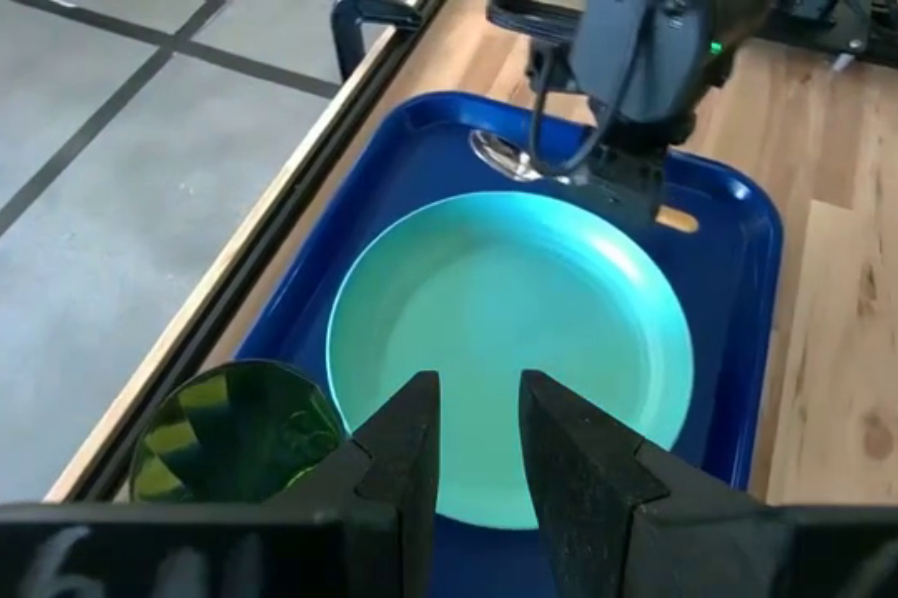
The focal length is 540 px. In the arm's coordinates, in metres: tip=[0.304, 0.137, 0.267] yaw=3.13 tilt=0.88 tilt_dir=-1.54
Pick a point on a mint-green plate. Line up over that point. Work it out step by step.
Mint-green plate: pixel (501, 288)
Spot straight below the gripper: (476, 550)
Error right in the picture ≈ 0.027 m
Error up in the picture ≈ 0.190 m
Picture right, in the arm's axes = (cos(yaw), sin(yaw)) = (cos(3.13), sin(3.13)) = (-1.000, 0.012)
Picture up, in the arm's axes = (-sin(yaw), cos(yaw)) = (-0.012, -1.000)
Move = error right × picture right + error up × picture up = 0.027 × (-1.000, 0.012) + 0.190 × (-0.012, -1.000) = (-0.029, -0.190) m
Goal = tip + move = (0.304, 0.137) + (-0.029, -0.190) = (0.275, -0.053) m
Distance to move = √((-0.029)² + (-0.190)²) = 0.192 m
Lined up before the move (within 0.02 m)? 0.192 ≥ 0.02, so no
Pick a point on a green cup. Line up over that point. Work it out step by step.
Green cup: pixel (245, 429)
Spot straight below the gripper: (476, 550)
Error right in the picture ≈ -0.119 m
Error up in the picture ≈ 0.047 m
Picture right, in the arm's axes = (cos(yaw), sin(yaw)) = (cos(3.13), sin(3.13)) = (-1.000, 0.012)
Picture up, in the arm's axes = (-sin(yaw), cos(yaw)) = (-0.012, -1.000)
Move = error right × picture right + error up × picture up = -0.119 × (-1.000, 0.012) + 0.047 × (-0.012, -1.000) = (0.118, -0.048) m
Goal = tip + move = (0.304, 0.137) + (0.118, -0.048) = (0.422, 0.089) m
Distance to move = √(0.118² + (-0.048)²) = 0.127 m
Lined up before the move (within 0.02 m)? 0.127 ≥ 0.02, so no
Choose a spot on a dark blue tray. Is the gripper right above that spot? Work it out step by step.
Dark blue tray: pixel (419, 166)
Spot straight below the gripper: (476, 550)
Error right in the picture ≈ -0.039 m
Error up in the picture ≈ 0.326 m
Picture right, in the arm's axes = (cos(yaw), sin(yaw)) = (cos(3.13), sin(3.13)) = (-1.000, 0.012)
Picture up, in the arm's axes = (-sin(yaw), cos(yaw)) = (-0.012, -1.000)
Move = error right × picture right + error up × picture up = -0.039 × (-1.000, 0.012) + 0.326 × (-0.012, -1.000) = (0.035, -0.326) m
Goal = tip + move = (0.304, 0.137) + (0.035, -0.326) = (0.339, -0.189) m
Distance to move = √(0.035² + (-0.326)²) = 0.328 m
Lined up (within 0.02 m)? 0.328 ≥ 0.02, so no
